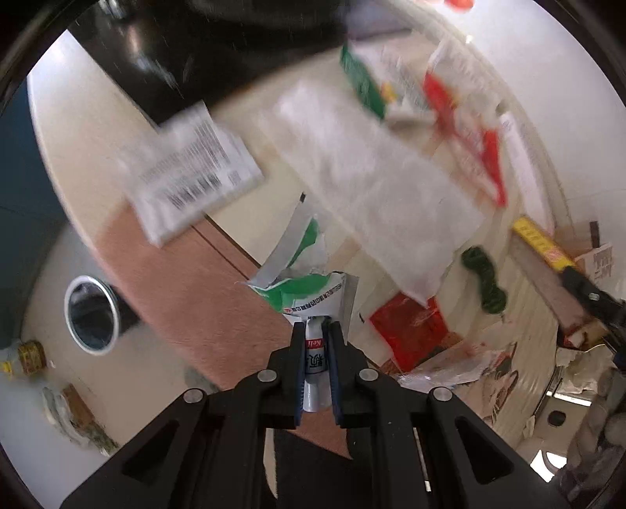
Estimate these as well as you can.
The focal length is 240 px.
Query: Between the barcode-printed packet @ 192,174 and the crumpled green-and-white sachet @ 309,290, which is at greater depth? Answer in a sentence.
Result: Checking the barcode-printed packet @ 192,174 against the crumpled green-and-white sachet @ 309,290, the farther from the camera turns out to be the barcode-printed packet.
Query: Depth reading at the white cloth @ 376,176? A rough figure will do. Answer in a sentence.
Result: In camera coordinates, the white cloth @ 376,176 has a depth of 21 centimetres.
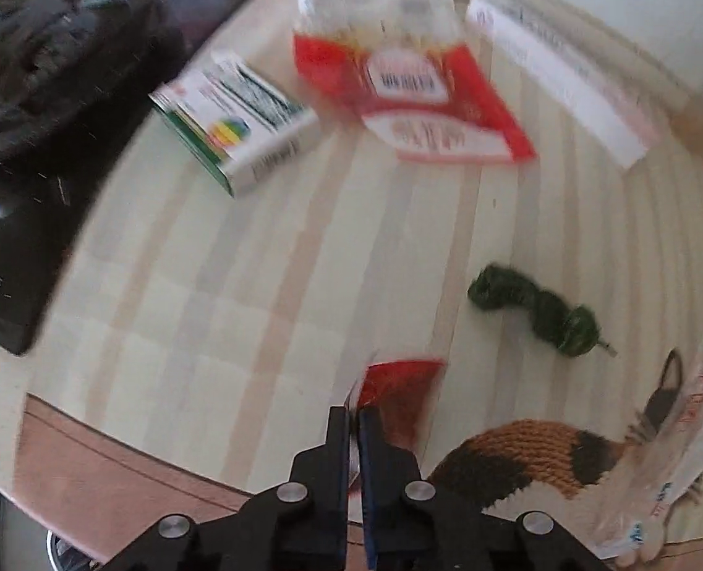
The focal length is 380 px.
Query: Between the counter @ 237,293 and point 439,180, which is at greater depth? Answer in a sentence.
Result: Checking the counter @ 237,293 against point 439,180, the farther from the camera turns out to be point 439,180.
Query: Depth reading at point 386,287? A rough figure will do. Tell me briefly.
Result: In camera coordinates, point 386,287 has a depth of 23 centimetres.
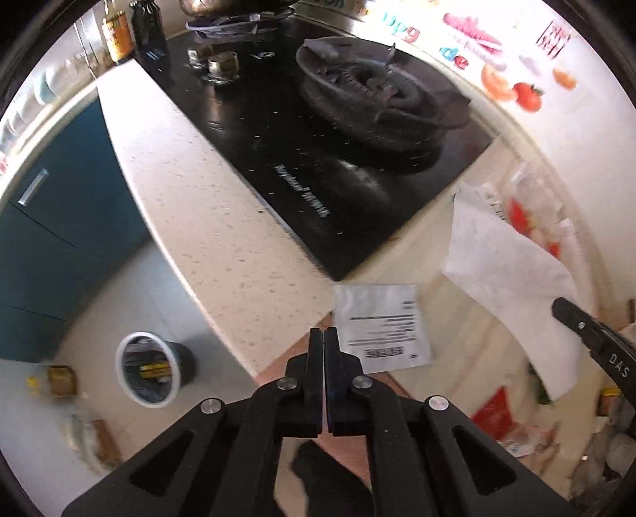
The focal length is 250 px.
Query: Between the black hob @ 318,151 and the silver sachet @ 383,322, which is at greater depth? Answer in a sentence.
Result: Checking the black hob @ 318,151 against the silver sachet @ 383,322, the farther from the camera turns out to be the black hob.
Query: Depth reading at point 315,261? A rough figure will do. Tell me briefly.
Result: In camera coordinates, point 315,261 has a depth of 21 centimetres.
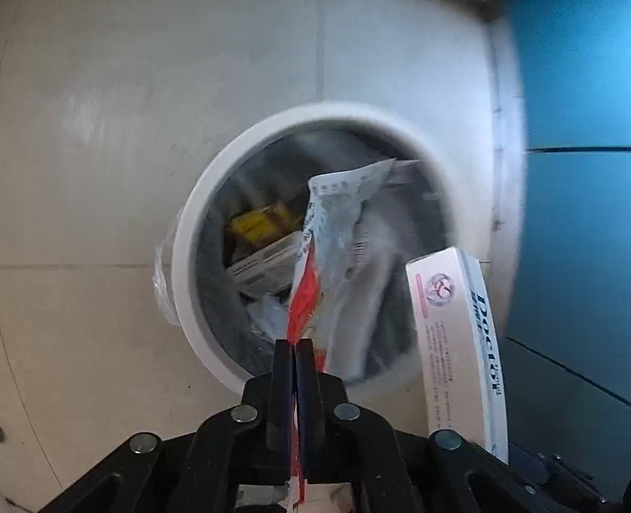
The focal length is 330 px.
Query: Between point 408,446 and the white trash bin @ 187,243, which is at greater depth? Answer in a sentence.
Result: Checking point 408,446 against the white trash bin @ 187,243, the farther from the camera turns out to be the white trash bin @ 187,243.
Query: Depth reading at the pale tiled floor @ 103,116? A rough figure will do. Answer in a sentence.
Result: In camera coordinates, the pale tiled floor @ 103,116 has a depth of 36 centimetres.
